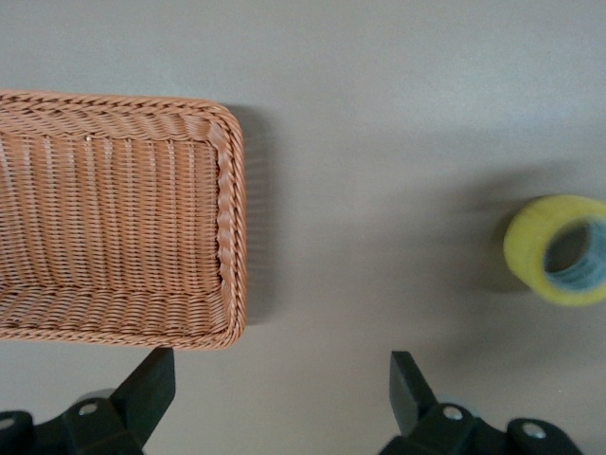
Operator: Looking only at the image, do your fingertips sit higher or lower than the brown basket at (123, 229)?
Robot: lower
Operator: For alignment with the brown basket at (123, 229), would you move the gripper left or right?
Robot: left
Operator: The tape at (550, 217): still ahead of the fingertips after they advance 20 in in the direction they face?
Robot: nope
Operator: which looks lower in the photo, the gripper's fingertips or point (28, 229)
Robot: the gripper's fingertips
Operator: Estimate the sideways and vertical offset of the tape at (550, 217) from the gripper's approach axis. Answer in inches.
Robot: right 10.1 in; up 2.3 in
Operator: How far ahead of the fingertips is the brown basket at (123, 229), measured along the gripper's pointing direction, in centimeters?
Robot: 24.6 cm
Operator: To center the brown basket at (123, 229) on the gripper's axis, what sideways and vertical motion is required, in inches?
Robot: left 7.6 in; up 1.7 in
